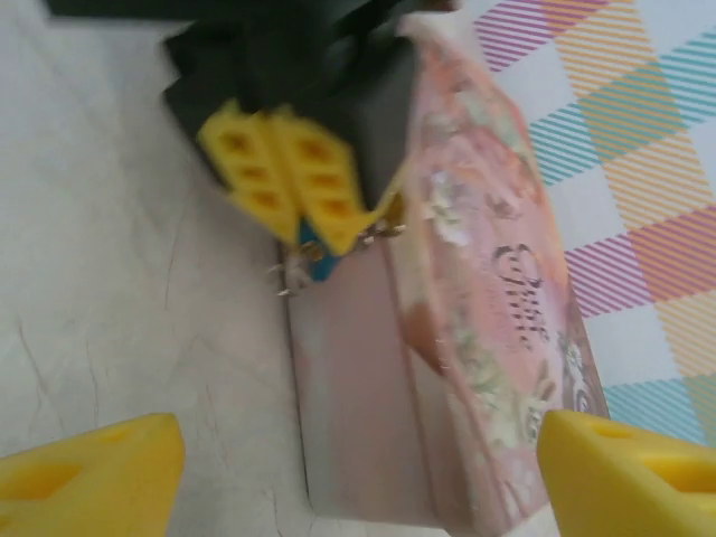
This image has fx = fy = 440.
What's the range from the camera to point 78,244? The distance between the lens and point 78,244 is 16.5 centimeters.
is point 387,331 closer than 30 centimeters to the camera
Yes or no? Yes.
How far is point 661,147 from point 245,182? The distance of point 661,147 from point 245,182 is about 53.8 centimeters.
In this image, which is closer: point 203,310 or point 606,170? Of point 203,310 and point 606,170, the camera is closer to point 203,310.
